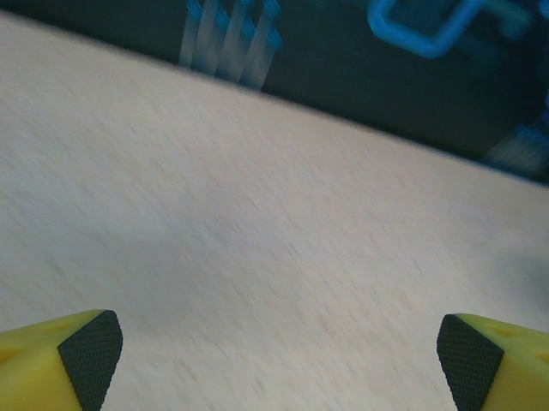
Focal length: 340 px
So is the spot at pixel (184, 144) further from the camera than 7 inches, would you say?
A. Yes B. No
A

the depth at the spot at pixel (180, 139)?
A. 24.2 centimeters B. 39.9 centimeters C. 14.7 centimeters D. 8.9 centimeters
B

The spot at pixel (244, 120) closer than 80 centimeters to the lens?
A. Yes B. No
A

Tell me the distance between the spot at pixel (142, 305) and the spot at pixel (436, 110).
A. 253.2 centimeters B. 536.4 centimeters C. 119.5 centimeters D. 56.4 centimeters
D

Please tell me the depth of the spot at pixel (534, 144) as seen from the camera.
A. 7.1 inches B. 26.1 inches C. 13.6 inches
B

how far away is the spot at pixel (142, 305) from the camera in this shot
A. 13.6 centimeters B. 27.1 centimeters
B

